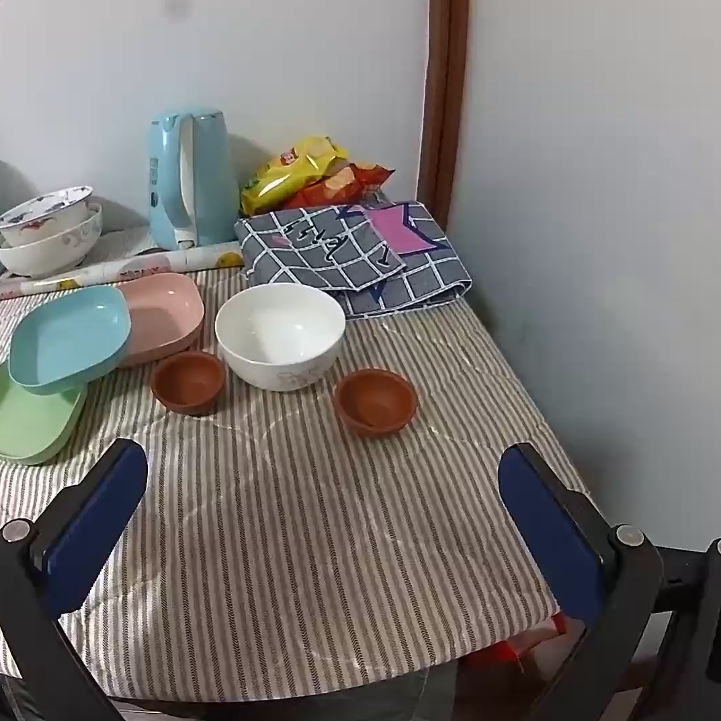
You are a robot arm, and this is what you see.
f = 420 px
Please check if the white bowl at x=279, y=335's width goes beyond 190 mm.
Answer: nope
Which one is less deep in the scene, the kettle at x=193, y=177 or the white bowl at x=279, y=335?
Answer: the white bowl
